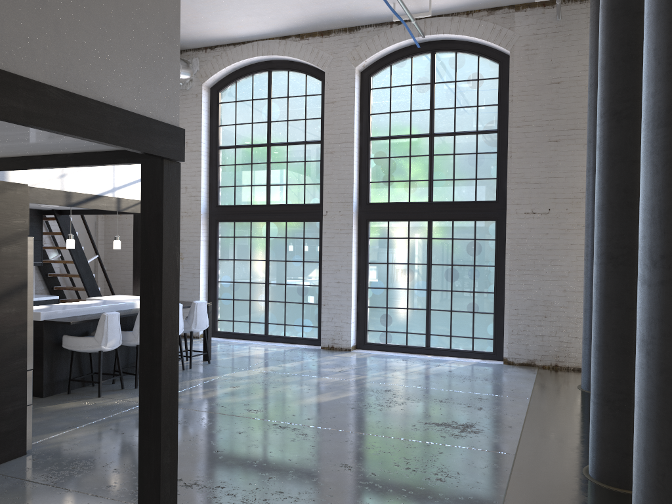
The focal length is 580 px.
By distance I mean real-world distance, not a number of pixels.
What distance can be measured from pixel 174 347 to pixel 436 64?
299 inches

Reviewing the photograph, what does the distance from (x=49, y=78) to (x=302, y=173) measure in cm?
793

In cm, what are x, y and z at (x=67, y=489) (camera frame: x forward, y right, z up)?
(406, -187, -159)

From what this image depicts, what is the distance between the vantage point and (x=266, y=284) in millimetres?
10682

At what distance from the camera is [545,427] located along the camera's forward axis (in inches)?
223

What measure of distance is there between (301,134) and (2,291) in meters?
6.73

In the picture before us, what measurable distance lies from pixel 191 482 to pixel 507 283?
6.02 metres

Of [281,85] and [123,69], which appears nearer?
[123,69]

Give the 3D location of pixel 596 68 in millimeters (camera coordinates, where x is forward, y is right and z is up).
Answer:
(7091, 3179, 2345)

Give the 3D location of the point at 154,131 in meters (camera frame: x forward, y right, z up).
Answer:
(3.17, -0.99, 0.70)

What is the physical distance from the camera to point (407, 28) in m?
8.78

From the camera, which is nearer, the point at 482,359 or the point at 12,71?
the point at 12,71

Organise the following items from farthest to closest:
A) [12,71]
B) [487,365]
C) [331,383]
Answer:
[487,365]
[331,383]
[12,71]

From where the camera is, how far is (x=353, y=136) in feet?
31.9

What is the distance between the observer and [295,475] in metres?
4.37

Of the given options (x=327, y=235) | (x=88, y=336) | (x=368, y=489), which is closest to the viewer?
(x=368, y=489)

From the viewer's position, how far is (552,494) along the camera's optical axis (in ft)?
13.4

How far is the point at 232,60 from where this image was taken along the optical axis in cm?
1056

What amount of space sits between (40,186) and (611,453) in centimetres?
667

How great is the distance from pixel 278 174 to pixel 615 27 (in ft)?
23.3

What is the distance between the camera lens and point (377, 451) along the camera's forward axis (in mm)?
4907

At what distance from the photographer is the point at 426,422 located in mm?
5757

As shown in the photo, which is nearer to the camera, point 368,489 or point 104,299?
point 368,489
